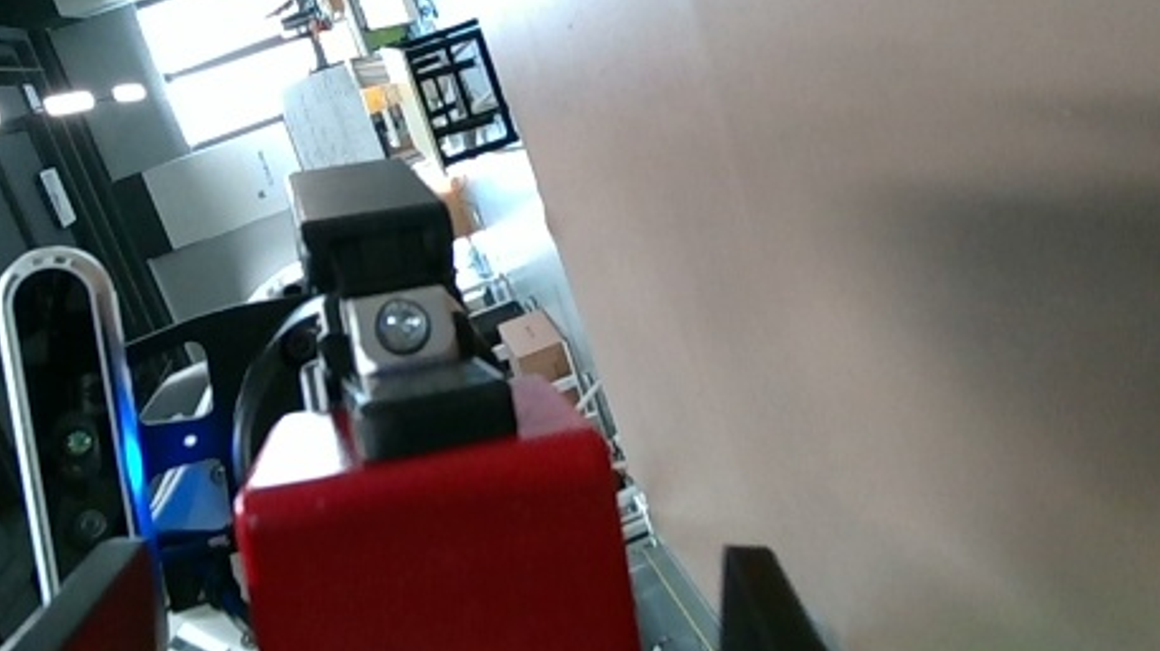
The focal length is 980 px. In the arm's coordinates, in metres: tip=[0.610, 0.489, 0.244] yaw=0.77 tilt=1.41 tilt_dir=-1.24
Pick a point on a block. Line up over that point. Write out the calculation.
Block: pixel (444, 642)
Going straight down, the gripper lands: right of the image
Gap right in the image ≈ 0.010 m, ignoring height (the point only appears left of the landing spot because of the viewpoint)
Gap up in the image ≈ 0.011 m
Image right, in the arm's axes = (cos(yaw), sin(yaw)) = (cos(0.77), sin(0.77)) = (0.718, 0.696)
Image up, in the arm's axes = (-sin(yaw), cos(yaw)) = (-0.696, 0.718)
Move = gap right × image right + gap up × image up = 0.010 × (0.718, 0.696) + 0.011 × (-0.696, 0.718) = (0.000, 0.015) m
New position = tip + move = (0.610, 0.489) + (0.000, 0.015) = (0.610, 0.504) m
Length of the move = √(0.000² + 0.015²) = 0.015 m
Lined up before the move (within 0.02 m)? 0.015 < 0.02, so yes
